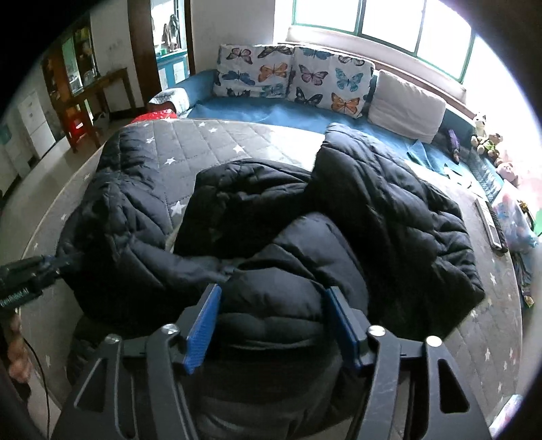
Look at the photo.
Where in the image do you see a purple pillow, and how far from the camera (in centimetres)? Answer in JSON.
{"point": null, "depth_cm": null}
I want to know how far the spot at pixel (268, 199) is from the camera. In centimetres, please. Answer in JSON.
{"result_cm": 18.5}
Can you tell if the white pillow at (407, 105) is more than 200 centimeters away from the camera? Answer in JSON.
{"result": false}
